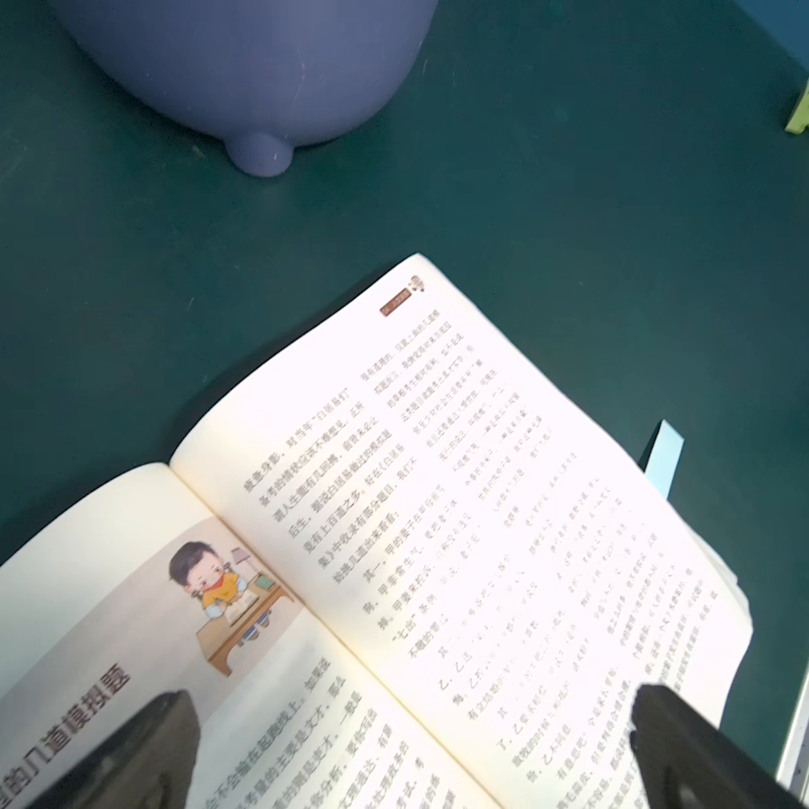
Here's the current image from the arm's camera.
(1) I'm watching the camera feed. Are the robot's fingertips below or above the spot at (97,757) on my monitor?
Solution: Above.
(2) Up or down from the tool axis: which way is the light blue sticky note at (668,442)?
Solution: Down.
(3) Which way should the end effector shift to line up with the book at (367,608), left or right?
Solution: Left.
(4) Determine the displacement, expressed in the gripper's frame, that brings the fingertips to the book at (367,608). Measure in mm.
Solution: Left 20 mm, then down 55 mm, then forward 65 mm.
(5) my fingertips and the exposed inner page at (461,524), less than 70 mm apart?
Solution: Nope.
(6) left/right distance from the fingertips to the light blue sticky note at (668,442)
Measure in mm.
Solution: Right 149 mm.
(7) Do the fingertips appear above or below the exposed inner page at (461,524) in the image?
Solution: Below.
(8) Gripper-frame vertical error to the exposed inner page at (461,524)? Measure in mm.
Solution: Down 42 mm.
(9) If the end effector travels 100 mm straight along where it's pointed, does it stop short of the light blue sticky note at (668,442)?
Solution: Yep.
